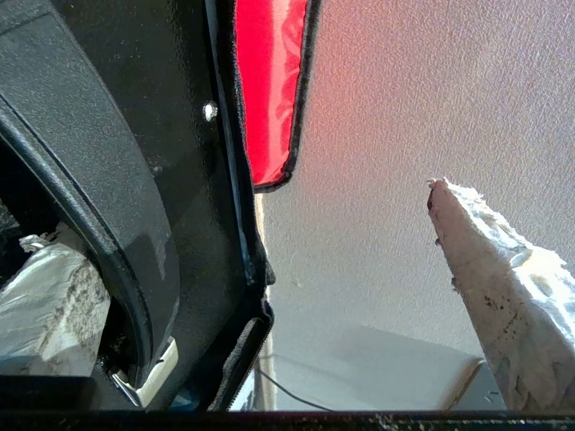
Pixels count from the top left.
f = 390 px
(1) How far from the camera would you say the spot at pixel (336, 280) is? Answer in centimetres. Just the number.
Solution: 49.6
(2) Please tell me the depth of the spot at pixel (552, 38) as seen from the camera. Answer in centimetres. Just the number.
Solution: 24.8
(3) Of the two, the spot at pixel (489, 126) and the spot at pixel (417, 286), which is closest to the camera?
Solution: spot at pixel (489, 126)
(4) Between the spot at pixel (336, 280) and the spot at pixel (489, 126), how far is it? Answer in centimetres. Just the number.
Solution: 26.4
